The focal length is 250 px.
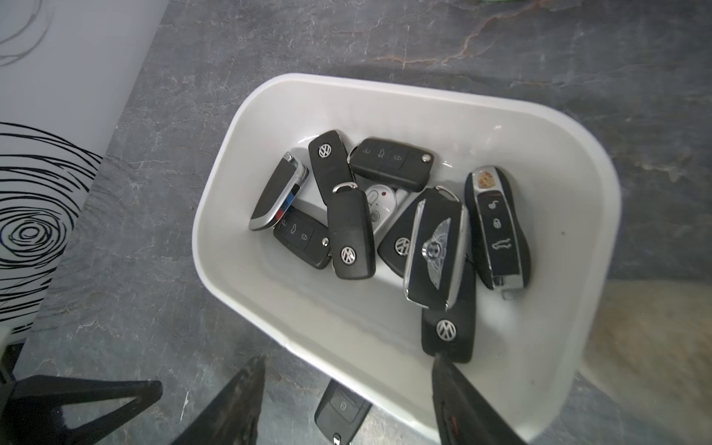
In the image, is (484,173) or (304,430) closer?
(484,173)

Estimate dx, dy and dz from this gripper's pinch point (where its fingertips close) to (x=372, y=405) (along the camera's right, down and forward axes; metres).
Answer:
(0.018, 0.081, 0.095)

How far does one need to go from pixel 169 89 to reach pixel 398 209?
388mm

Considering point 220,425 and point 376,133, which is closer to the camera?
point 220,425

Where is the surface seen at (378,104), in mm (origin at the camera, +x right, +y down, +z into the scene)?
(21, -77, 176)

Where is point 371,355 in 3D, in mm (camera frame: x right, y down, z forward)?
(15, 83, 164)

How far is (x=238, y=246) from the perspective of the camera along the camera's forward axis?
0.744 ft

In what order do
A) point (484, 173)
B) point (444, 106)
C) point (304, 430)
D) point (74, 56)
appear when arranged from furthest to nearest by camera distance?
point (74, 56) > point (304, 430) > point (484, 173) > point (444, 106)

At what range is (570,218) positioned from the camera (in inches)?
5.10

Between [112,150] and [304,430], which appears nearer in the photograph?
[304,430]

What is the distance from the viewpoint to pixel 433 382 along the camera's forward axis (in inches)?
3.72

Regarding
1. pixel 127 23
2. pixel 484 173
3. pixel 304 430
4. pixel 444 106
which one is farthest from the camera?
pixel 127 23

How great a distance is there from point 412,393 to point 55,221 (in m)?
0.618

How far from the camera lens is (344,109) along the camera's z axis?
199 millimetres

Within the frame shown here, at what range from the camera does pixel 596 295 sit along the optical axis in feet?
0.353

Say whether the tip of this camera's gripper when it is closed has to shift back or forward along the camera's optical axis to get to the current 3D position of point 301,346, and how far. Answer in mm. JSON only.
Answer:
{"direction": "forward", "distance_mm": 53}

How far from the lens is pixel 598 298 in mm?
107

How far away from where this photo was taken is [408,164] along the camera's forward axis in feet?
0.633

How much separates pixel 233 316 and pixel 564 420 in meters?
0.268

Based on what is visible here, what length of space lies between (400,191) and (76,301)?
473mm

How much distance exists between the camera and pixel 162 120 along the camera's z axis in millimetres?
361

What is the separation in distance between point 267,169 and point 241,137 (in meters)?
0.037

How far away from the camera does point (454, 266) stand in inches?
6.23

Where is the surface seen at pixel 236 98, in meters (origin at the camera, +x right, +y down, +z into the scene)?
(-0.139, -0.143, 0.311)

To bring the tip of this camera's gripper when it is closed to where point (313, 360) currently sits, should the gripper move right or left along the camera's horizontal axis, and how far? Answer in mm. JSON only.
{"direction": "left", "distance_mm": 21}

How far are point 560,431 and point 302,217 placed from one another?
0.220m

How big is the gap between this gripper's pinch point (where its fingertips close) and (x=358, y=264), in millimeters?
97
